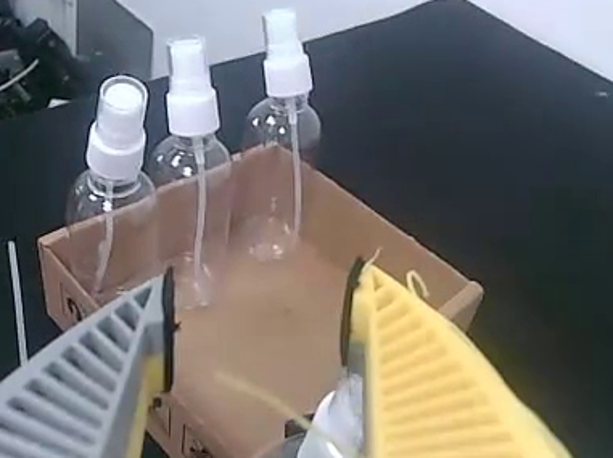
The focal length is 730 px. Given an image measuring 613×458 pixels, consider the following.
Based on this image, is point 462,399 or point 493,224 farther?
point 493,224

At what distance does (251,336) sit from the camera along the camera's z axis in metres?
0.428

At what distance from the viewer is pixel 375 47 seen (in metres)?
0.682

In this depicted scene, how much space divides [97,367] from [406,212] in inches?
16.90

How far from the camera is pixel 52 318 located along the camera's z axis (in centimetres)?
41.0

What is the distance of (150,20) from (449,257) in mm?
961

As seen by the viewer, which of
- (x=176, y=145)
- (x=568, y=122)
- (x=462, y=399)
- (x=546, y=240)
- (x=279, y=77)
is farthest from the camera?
(x=568, y=122)

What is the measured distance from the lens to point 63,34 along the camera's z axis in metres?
1.594

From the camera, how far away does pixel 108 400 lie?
0.096 meters

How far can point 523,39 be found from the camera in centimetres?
73.3

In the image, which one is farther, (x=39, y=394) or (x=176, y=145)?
(x=176, y=145)

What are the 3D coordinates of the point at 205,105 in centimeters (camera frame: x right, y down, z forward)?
(-5.1, -6.2, 36.2)

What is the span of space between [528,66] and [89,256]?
1.610 feet

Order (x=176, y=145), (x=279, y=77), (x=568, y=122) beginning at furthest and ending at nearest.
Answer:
(x=568, y=122), (x=279, y=77), (x=176, y=145)

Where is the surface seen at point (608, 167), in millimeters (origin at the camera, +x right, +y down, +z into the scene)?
(236, -49, 592)

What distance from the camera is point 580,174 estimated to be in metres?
0.579

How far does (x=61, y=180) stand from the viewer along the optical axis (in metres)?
0.496

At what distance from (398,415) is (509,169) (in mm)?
506

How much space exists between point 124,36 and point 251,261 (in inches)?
40.68

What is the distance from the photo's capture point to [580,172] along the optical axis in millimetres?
581

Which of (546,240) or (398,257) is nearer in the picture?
(398,257)

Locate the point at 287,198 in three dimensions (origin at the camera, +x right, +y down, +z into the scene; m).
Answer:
(-0.012, -0.019, 0.462)
